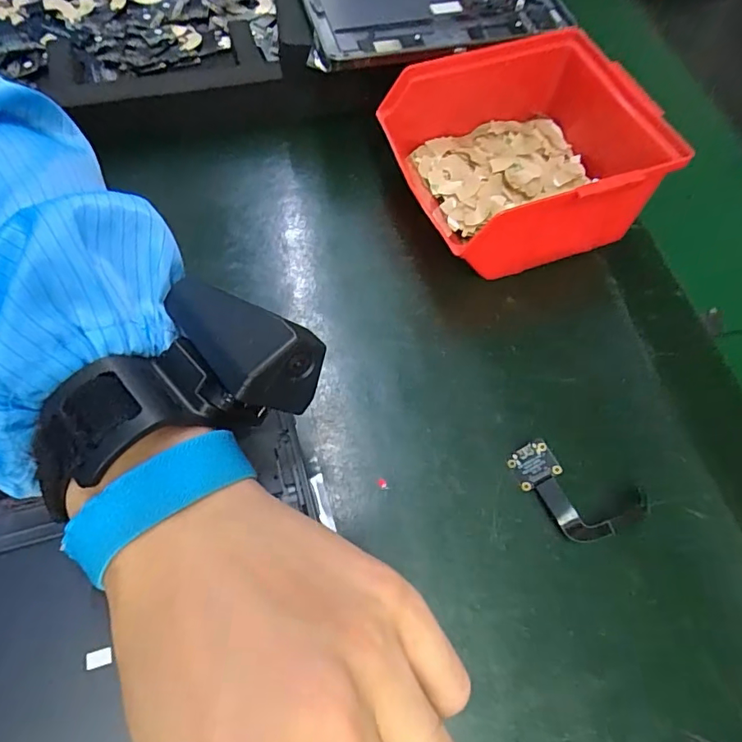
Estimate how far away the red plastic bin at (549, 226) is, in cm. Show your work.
Edge pixels: (410, 188), (659, 105)
Physical size ≈ 15.3 cm
Size in the image = √((659 − 410)² + (188 − 105)²) = 262 px
Focal length ≈ 490 px
Distance = focal length × physical size / size in the image = 490 × 15.3 / 262 = 28.6 cm
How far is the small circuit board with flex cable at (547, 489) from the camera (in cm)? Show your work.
Edge pixels: (507, 459), (631, 523)
Physical size ≈ 6.5 cm
Size in the image = √((631 − 507)² + (523 − 459)²) = 140 px
Distance = focal length × physical size / size in the image = 490 × 6.5 / 140 = 22.8 cm
